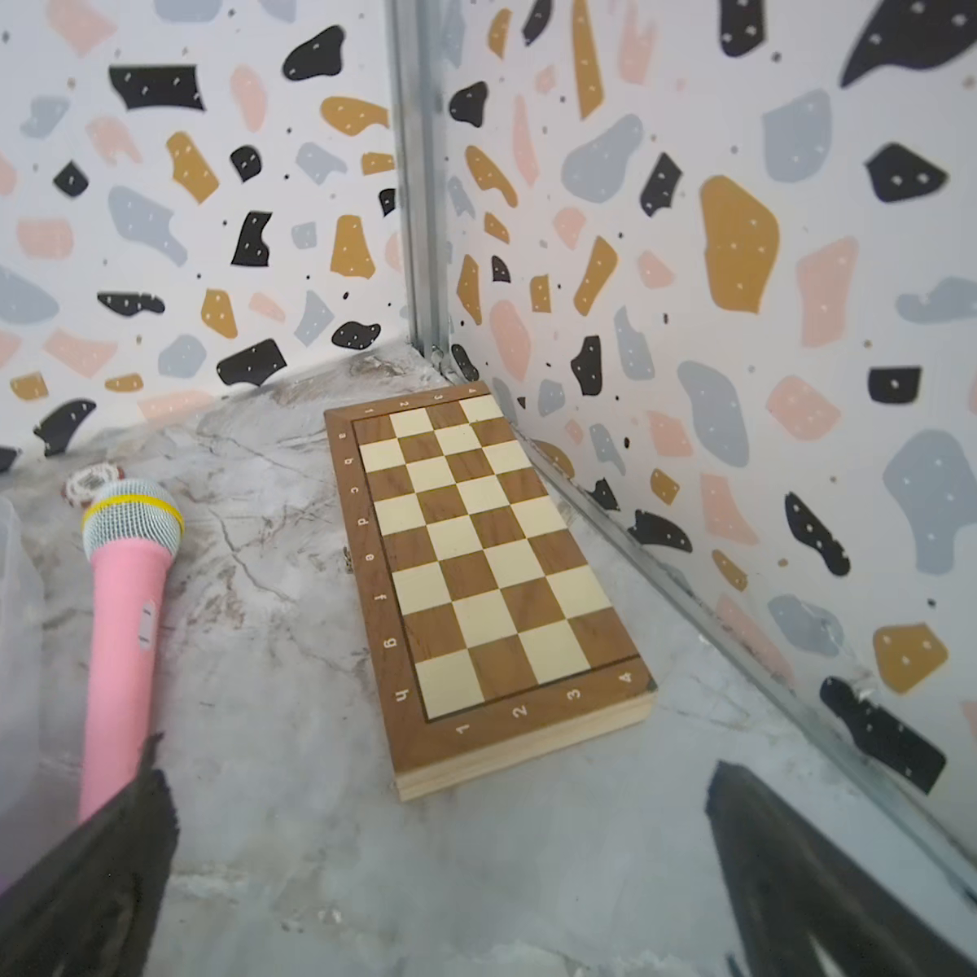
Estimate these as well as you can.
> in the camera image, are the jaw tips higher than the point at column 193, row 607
No
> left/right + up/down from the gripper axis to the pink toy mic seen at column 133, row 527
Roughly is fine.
Left: 17 cm; down: 6 cm
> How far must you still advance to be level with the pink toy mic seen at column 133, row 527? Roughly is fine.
Around 19 cm
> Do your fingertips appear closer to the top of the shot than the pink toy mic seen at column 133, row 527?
No
